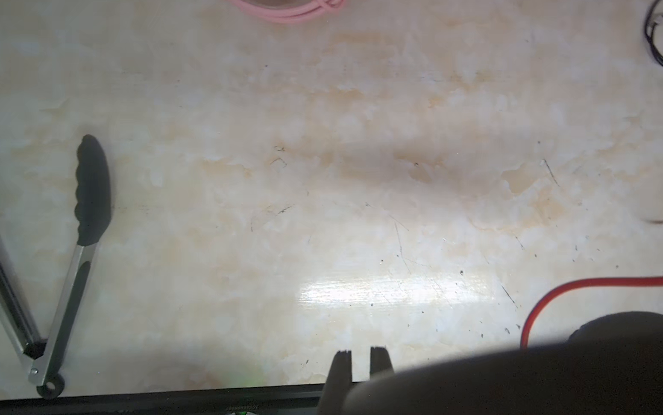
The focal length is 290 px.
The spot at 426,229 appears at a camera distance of 30.6 centimetres.
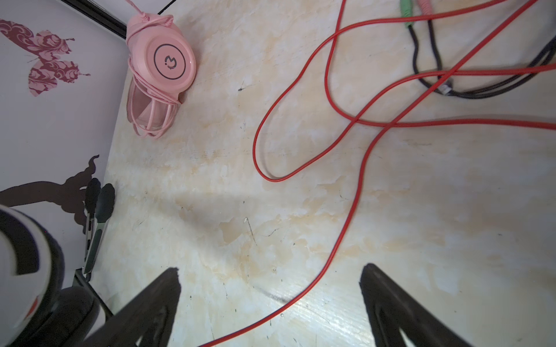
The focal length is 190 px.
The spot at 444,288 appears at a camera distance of 13.6 centimetres.
